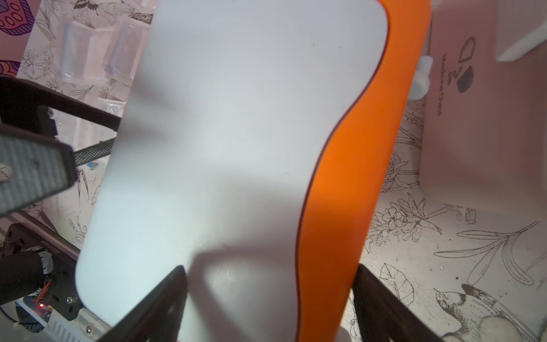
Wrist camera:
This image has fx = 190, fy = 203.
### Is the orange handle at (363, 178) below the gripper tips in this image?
no

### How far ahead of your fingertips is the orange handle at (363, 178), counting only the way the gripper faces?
0.007 metres

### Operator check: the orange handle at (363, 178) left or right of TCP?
right

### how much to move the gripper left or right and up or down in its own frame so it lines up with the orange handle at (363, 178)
0.039 metres to the right, 0.049 metres up

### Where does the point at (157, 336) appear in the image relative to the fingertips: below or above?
below

